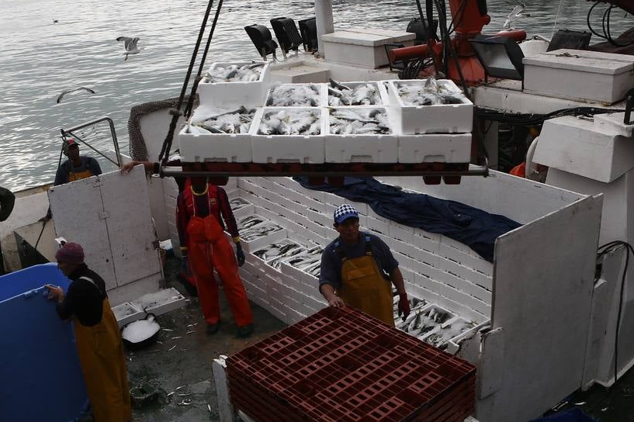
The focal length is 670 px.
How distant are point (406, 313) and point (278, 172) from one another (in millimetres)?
2338

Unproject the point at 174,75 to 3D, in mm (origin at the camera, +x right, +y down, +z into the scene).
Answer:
(-5718, -5463, 27040)

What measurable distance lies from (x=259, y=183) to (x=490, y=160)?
307cm

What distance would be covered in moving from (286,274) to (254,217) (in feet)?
7.30

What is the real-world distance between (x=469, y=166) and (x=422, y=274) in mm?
3257

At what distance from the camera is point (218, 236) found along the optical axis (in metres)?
6.69

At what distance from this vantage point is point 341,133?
344cm

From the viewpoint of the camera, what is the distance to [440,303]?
643 cm

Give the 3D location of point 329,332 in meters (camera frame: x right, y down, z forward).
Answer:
(0.08, 0.78, 4.28)

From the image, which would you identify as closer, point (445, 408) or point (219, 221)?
point (445, 408)

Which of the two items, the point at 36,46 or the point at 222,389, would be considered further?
the point at 36,46

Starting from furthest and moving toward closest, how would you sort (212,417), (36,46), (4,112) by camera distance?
1. (36,46)
2. (4,112)
3. (212,417)

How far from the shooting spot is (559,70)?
7165 mm

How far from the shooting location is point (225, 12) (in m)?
43.0

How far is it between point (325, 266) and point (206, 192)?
74.5 inches

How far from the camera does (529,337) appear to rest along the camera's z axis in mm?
4939

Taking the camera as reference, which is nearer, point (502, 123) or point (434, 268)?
point (434, 268)

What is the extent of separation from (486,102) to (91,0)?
59067 mm

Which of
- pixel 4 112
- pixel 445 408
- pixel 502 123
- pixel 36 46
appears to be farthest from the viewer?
pixel 36 46

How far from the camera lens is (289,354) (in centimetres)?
408

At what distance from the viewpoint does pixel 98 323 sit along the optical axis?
505cm

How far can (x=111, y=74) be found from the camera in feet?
91.4

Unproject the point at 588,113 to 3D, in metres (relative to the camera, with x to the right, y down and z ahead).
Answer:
(2.54, -0.91, 6.06)
